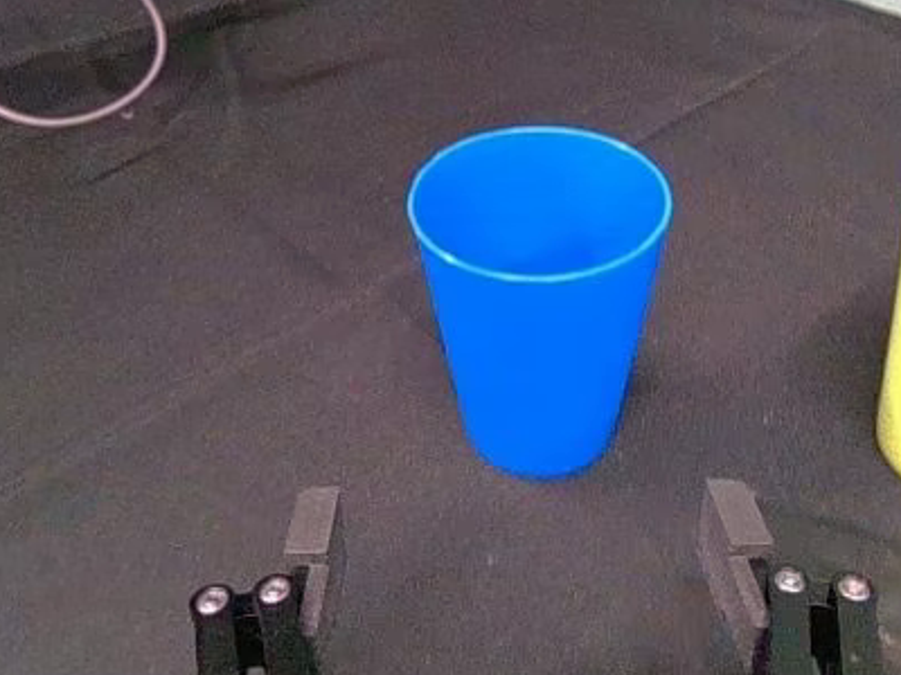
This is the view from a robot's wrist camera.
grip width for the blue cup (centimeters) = 5.6
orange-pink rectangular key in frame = NO.
